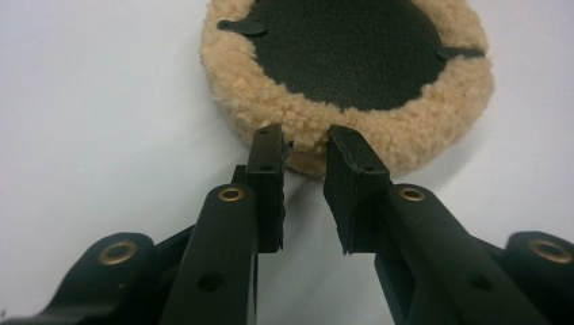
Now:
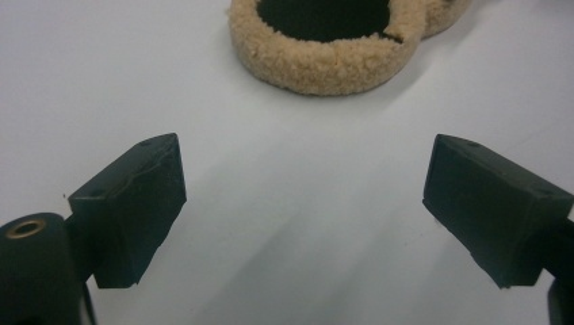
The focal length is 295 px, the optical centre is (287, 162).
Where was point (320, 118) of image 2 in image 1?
hidden
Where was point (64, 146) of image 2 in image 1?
[14, 214]
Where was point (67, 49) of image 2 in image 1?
[45, 34]
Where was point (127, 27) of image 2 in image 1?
[135, 12]
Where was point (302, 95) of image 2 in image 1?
hidden
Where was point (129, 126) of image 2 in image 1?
[116, 191]
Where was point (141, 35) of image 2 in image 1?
[152, 29]
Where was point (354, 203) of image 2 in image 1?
out of view
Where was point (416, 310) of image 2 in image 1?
out of view
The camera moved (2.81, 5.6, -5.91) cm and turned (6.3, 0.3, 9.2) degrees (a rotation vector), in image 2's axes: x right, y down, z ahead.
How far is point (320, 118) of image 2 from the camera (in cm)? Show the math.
Same point in image 1: hidden, so can't triangulate
Estimated depth ≈ 17.4 cm
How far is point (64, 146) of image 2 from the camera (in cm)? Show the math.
Same point in image 1: (14, 214)
Lens distortion: small
Without the rotation = (14, 214) rotated by (-6.3, -0.3, -9.2) degrees = (17, 294)
Parallax in y = 294 − 146 = 148 px
Pixels from centre = 294 − 162 = 132 px
Depth = (focal length × move down − pixels from centre × move ahead) ÷ parallax = (295 × 5.6 − 132 × (-5.91)) ÷ 148 = (1652 − (-780.12)) ÷ 148 = 2432.12 ÷ 148 = 16.4 cm
